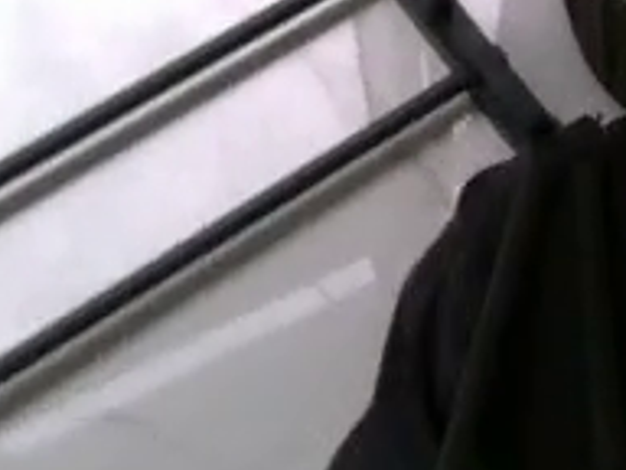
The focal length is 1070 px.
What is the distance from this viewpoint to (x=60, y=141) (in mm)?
900

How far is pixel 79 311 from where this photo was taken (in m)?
0.848

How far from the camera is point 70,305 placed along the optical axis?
875mm

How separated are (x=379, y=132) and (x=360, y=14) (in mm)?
129

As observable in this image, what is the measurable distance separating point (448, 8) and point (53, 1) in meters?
0.346

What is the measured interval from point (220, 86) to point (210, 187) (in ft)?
0.305

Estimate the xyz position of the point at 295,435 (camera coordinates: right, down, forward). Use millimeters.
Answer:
(-11, 150, 824)

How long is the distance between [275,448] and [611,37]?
404 millimetres

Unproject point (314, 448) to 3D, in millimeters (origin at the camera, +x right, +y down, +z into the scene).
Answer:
(4, 159, 816)

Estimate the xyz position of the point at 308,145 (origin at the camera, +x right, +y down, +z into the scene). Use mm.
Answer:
(-2, -75, 904)

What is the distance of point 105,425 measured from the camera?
2.756ft

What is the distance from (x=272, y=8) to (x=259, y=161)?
0.135m

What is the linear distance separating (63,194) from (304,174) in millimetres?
196

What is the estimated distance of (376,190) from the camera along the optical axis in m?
0.885

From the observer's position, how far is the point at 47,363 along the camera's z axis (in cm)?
86.0

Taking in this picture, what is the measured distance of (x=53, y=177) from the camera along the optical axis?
0.914 metres

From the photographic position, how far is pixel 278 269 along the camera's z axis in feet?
2.855

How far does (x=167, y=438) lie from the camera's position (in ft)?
2.732
